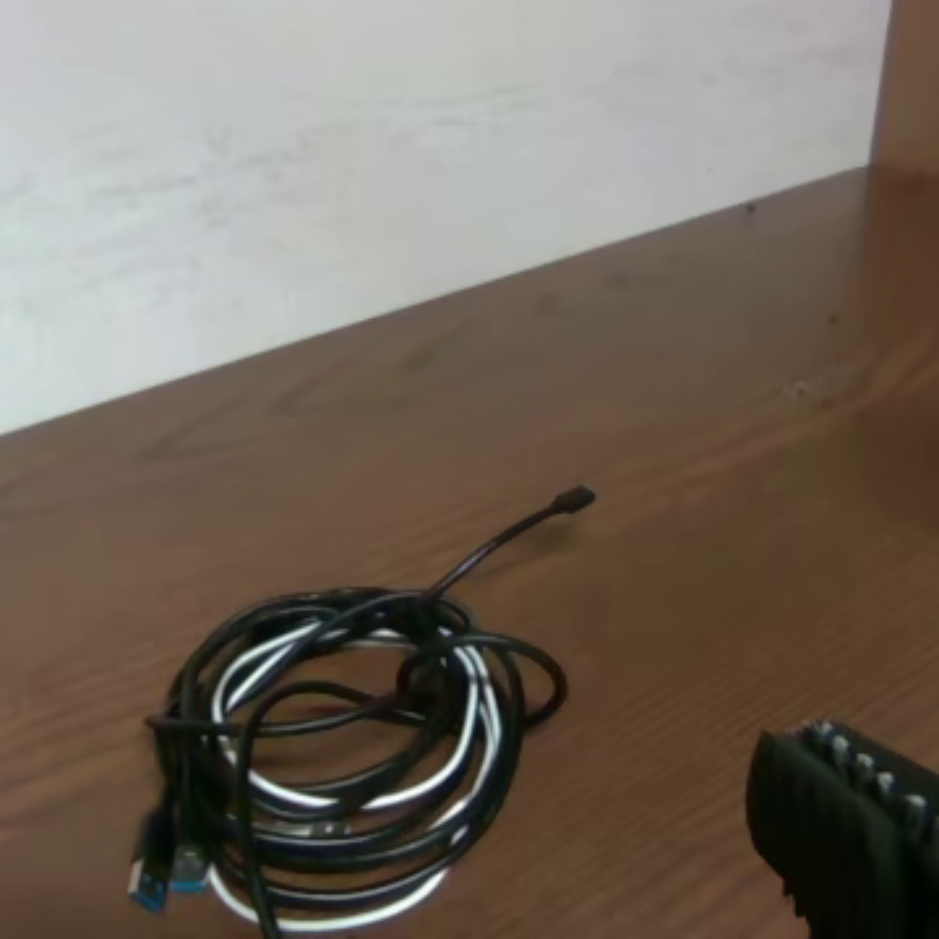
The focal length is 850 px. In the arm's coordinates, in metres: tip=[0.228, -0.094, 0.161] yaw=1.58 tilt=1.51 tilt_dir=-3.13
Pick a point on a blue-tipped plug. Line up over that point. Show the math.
Blue-tipped plug: pixel (160, 890)
Going straight down, the gripper lands: below the picture
Offset right in the picture: about -0.085 m
Offset up in the picture: about 0.105 m
Picture right, in the arm's axes = (cos(yaw), sin(yaw)) = (cos(1.58), sin(1.58)) = (-0.009, 1.000)
Picture up, in the arm's axes = (-sin(yaw), cos(yaw)) = (-1.000, -0.009)
Move = offset right * picture right + offset up * picture up = -0.085 * (-0.009, 1.000) + 0.105 * (-1.000, -0.009) = (-0.104, -0.086) m
New position = tip + move = (0.228, -0.094) + (-0.104, -0.086) = (0.124, -0.180) m
Length of the move = sqrt((-0.104)^2 + (-0.086)^2) = 0.135 m
Lined up before moving (within 0.02 m)? 0.135 >= 0.02, so no
